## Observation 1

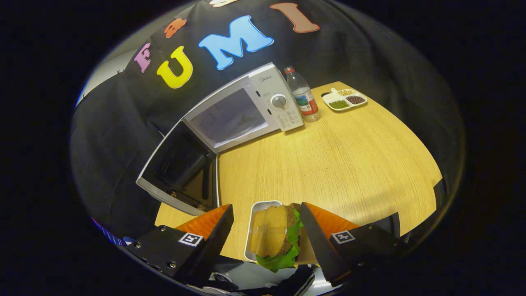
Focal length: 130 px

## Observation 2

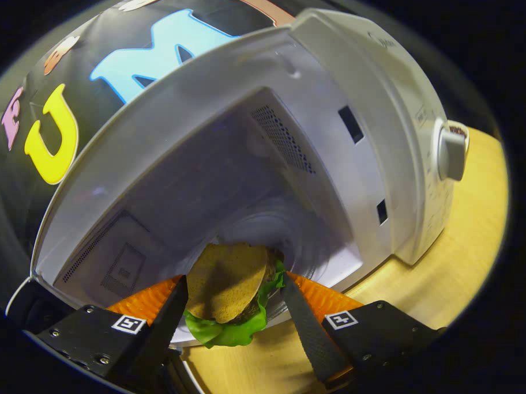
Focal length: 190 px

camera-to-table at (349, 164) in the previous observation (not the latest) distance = 259 mm
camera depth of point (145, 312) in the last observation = 71 mm
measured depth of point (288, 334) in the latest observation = 137 mm
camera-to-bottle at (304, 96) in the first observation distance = 346 mm
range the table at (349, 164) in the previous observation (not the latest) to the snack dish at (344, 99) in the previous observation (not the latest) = 292 mm
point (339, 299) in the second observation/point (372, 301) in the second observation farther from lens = point (372, 301) in the second observation
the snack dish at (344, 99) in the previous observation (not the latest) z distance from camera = 387 mm
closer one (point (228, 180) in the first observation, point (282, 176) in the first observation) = point (282, 176) in the first observation
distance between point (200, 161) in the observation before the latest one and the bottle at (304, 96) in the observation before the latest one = 384 mm
